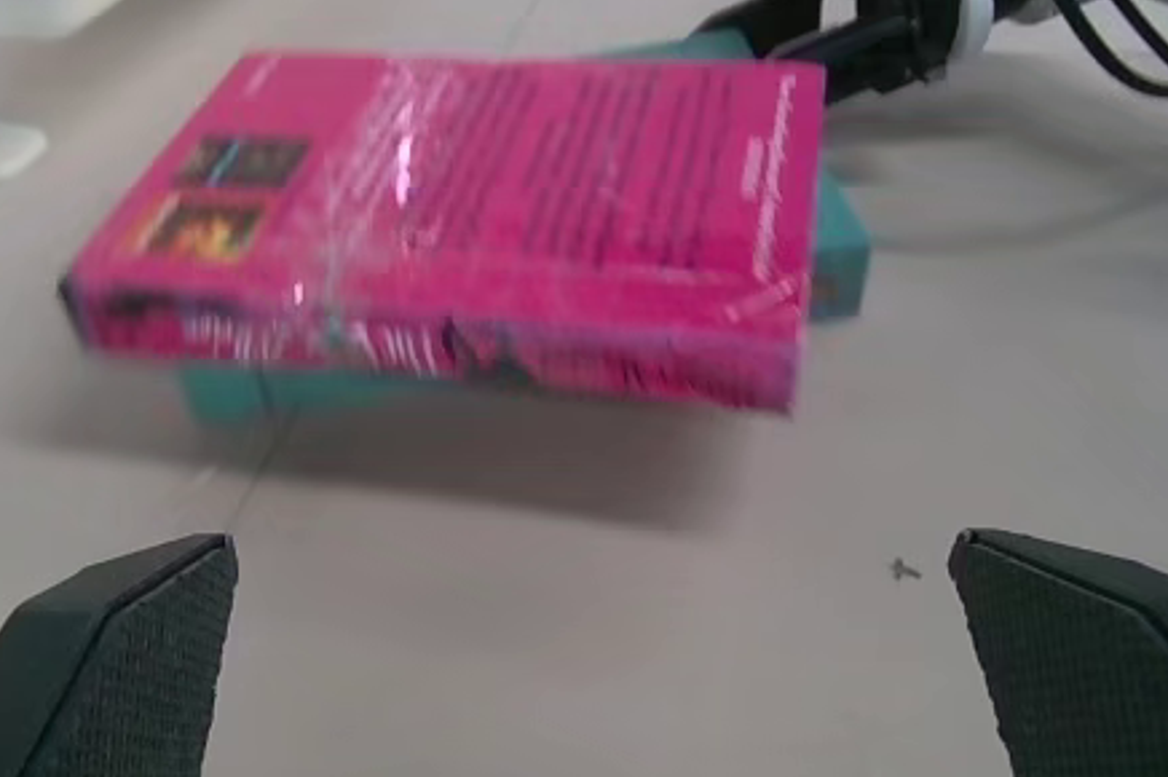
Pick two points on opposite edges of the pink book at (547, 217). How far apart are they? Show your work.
Real span ≈ 21.3 cm
Edges: (138, 184), (810, 239)
Apparent span = sqrt((810 - 138)^2 + (239 - 184)^2) = 674 px
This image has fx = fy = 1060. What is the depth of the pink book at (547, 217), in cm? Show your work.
Distance = focal length * real span / apparent span = 1060 * 21.3 / 674 = 33.5 cm
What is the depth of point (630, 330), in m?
0.274
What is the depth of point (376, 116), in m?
0.356
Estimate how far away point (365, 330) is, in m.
0.292
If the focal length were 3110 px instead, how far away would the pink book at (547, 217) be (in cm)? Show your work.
Distance = focal length * real span / apparent span = 3110 * 21.3 / 674 = 98.3 cm
